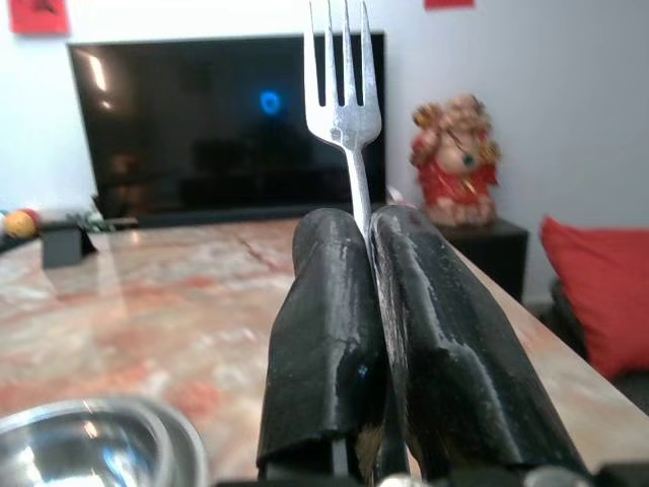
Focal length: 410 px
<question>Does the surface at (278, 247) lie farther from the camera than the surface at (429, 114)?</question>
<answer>nope</answer>
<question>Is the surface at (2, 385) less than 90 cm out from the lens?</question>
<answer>yep</answer>
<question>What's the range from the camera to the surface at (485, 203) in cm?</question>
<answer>roughly 148.3 cm</answer>
